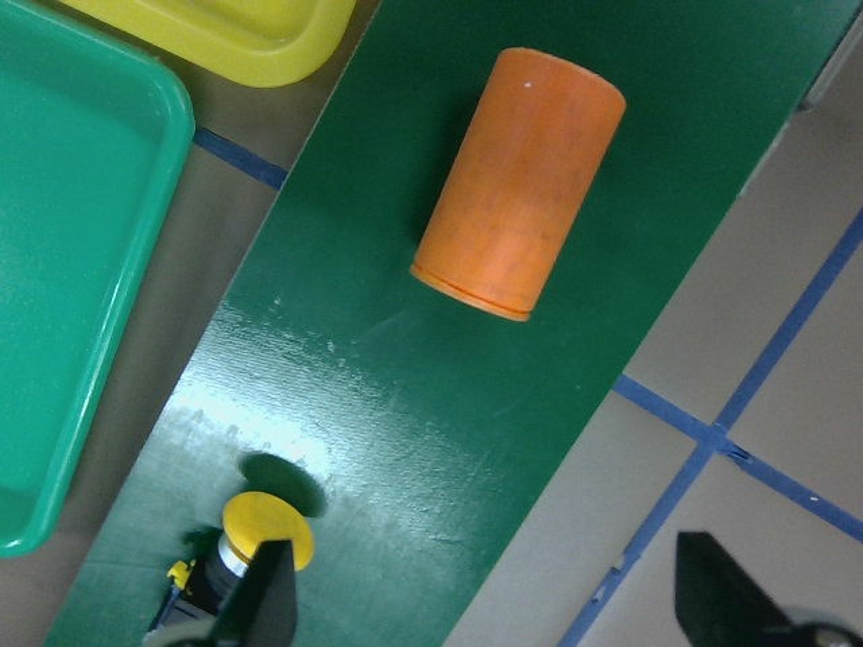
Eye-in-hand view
<question>A stop to keep the yellow button at pixel (x=259, y=520) from being dragged toward the gripper should go on which side of the yellow button at pixel (x=259, y=520), left or right, in the camera's view?</question>
<answer>right</answer>
<question>Could the gripper sweep through the whole left half of the photo and hit the yellow button at pixel (x=259, y=520)?</question>
<answer>yes</answer>
<question>If y counts upward from the bottom of the image, does min(y of the orange cylinder at pixel (x=519, y=181), y of the yellow button at pixel (x=259, y=520)) equal the y of the orange cylinder at pixel (x=519, y=181)?</question>
<answer>no</answer>
